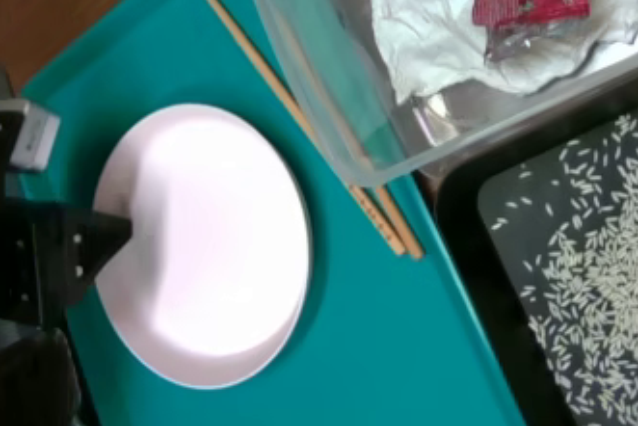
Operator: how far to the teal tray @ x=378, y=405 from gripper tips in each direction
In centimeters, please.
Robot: 0.4 to the right; 22.9 down; 20.0 forward
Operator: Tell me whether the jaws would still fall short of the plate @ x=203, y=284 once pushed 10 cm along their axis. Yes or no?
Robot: Yes
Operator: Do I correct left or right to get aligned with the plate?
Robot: left
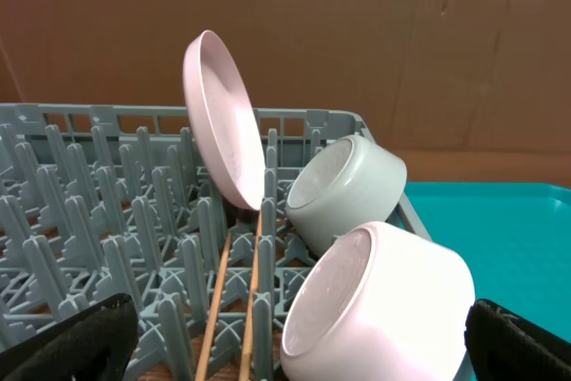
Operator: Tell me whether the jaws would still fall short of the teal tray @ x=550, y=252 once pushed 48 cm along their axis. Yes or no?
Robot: No
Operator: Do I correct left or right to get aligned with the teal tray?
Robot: right
